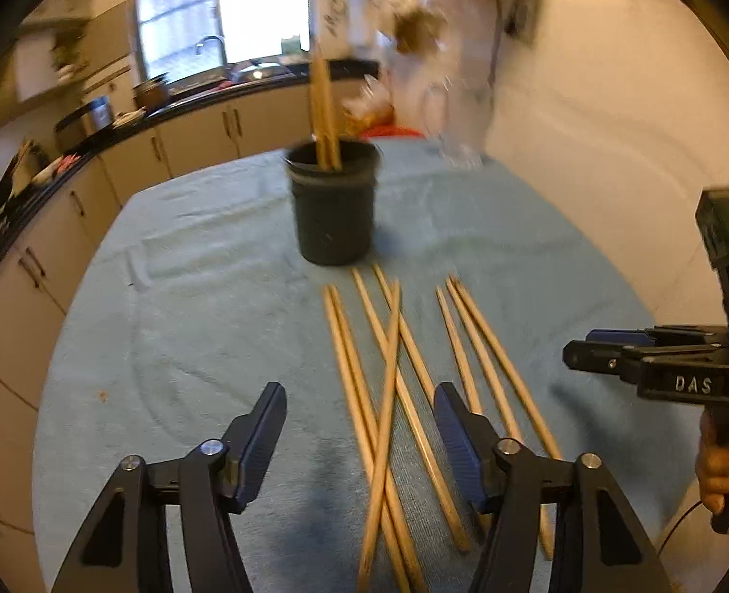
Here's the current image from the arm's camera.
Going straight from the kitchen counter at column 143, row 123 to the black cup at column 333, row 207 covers 143.2 cm.
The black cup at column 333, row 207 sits 23.2 cm from the camera.
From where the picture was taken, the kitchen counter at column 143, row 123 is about 92.0 cm away.
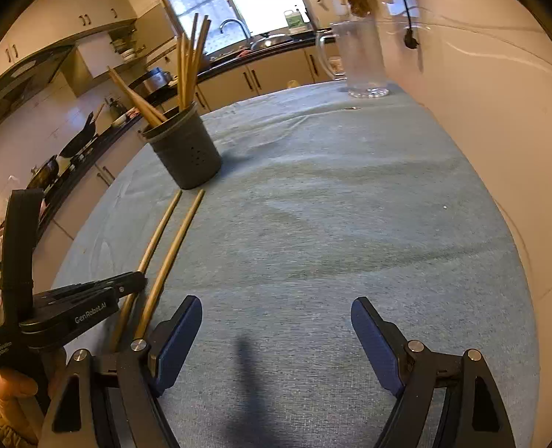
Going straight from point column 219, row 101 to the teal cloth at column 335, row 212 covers 151.6 cm.
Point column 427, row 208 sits 16.0 cm from the camera.
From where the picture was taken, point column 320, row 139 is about 27.5 cm away.
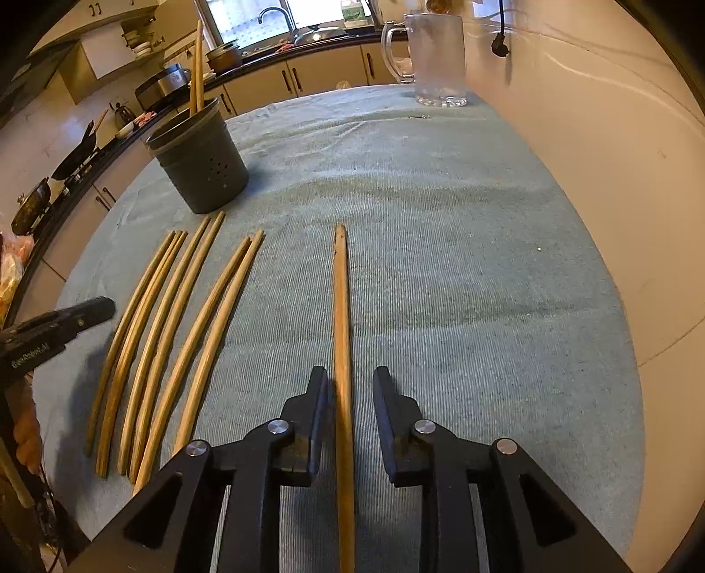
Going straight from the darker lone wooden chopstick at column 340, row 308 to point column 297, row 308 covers 2.8 cm.
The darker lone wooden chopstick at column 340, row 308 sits 15.0 cm from the camera.
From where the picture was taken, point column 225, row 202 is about 24.0 cm away.
